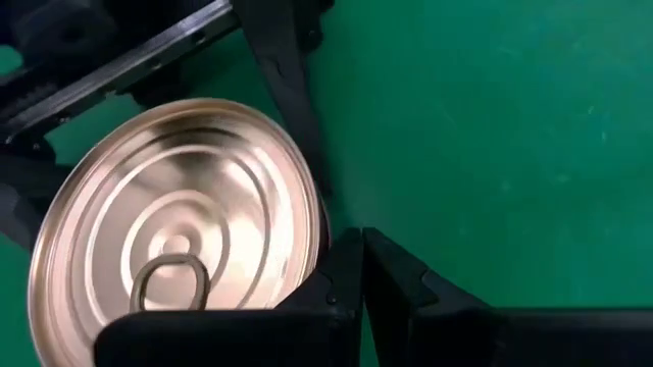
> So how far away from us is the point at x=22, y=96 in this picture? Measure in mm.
114
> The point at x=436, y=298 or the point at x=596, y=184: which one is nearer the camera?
point at x=436, y=298
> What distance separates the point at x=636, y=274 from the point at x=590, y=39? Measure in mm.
93
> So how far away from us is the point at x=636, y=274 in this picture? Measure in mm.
103
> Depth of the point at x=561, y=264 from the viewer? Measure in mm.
109
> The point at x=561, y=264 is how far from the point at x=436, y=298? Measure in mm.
74
